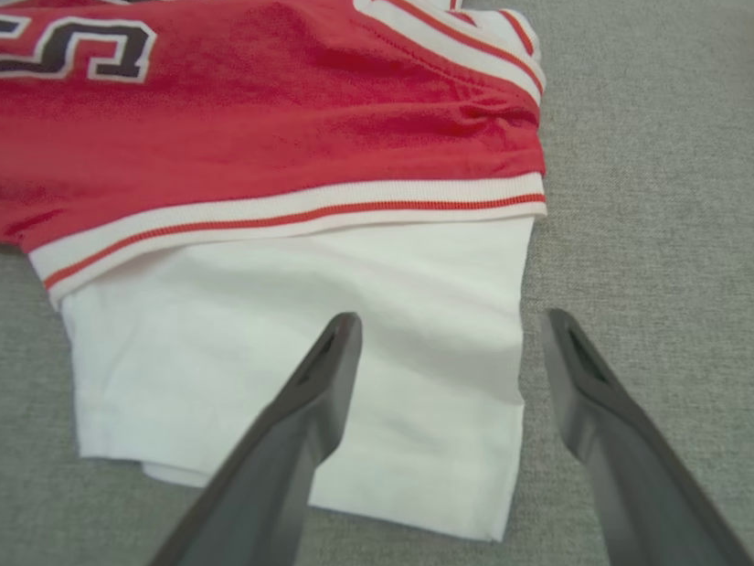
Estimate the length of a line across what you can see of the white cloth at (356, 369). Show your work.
Actual span ≈ 12.7 cm
Edges: (72, 355), (517, 378)
Span in the image = sqrt((517 - 72)^2 + (378 - 355)^2) = 446 px
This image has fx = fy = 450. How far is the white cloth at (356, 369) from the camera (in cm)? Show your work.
Distance from the camera = focal length * actual span / span in the image = 450 * 12.7 / 446 = 12.8 cm
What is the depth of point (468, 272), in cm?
14.4
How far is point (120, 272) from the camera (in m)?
0.13
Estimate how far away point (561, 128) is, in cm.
18.6
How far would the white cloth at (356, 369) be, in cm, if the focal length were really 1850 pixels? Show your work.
Distance from the camera = focal length * actual span / span in the image = 1850 * 12.7 / 446 = 52.7 cm
